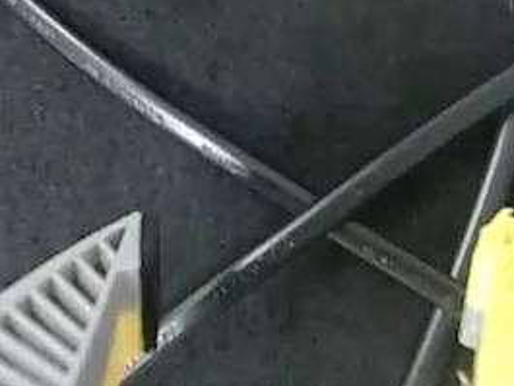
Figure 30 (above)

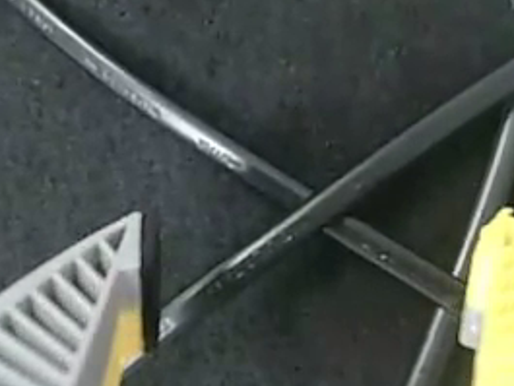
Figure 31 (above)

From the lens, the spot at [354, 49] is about 5.6 in away.
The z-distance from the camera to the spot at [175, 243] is 5.9 in.
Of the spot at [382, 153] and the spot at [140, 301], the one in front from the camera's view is the spot at [140, 301].
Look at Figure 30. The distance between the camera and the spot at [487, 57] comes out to 5.6 in.
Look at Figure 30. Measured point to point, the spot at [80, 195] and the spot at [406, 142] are 2.2 in apart.
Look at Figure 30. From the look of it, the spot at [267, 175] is 5.8 in from the camera.
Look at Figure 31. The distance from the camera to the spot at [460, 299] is 5.6 in.
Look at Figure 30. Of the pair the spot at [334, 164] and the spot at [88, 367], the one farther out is the spot at [334, 164].
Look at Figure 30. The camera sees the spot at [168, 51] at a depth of 5.8 in.
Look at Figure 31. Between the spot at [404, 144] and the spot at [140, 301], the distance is 2.1 in.
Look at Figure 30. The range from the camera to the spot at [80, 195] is 6.0 in.
